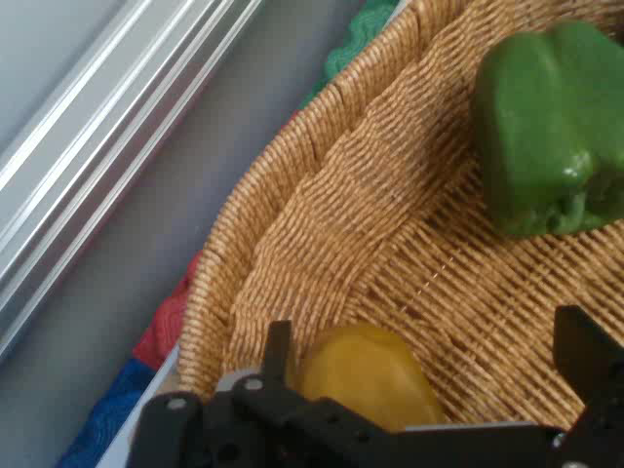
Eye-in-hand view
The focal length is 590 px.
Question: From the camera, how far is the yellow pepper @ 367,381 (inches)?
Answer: 7.7 inches

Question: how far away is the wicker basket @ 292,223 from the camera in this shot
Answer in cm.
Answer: 24.4 centimetres

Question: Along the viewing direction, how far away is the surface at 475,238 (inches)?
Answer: 10.5 inches

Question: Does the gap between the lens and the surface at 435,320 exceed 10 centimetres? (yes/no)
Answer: yes

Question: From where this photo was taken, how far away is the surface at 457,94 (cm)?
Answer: 26.8 centimetres

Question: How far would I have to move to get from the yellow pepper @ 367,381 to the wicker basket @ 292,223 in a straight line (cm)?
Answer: 7.7 centimetres

